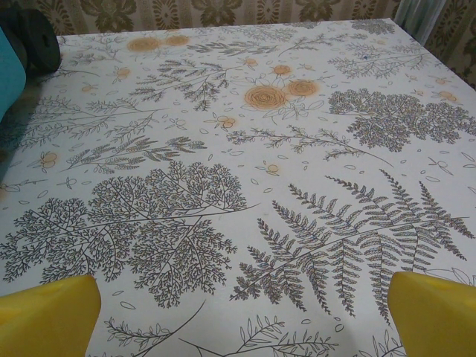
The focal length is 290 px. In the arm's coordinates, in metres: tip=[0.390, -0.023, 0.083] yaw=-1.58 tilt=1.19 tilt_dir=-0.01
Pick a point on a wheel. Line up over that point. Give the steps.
Wheel: at (37, 41)
Going straight down, the gripper lands at: (243, 343)
Error right in the image: about -0.195 m
Error up in the image: about 0.254 m
Image right, in the arm's axes = (cos(yaw), sin(yaw)) = (cos(-1.58), sin(-1.58)) = (-0.009, -1.000)
Image up, in the arm's axes = (-sin(yaw), cos(yaw)) = (1.000, -0.009)
Move = error right * image right + error up * image up = -0.195 * (-0.009, -1.000) + 0.254 * (1.000, -0.009) = (0.256, 0.193) m
New position = tip + move = (0.390, -0.023) + (0.256, 0.193) = (0.646, 0.170) m
Length of the move = sqrt(0.256^2 + 0.193^2) = 0.321 m
Lined up before the move (within 0.02 m)? 0.321 >= 0.02, so no
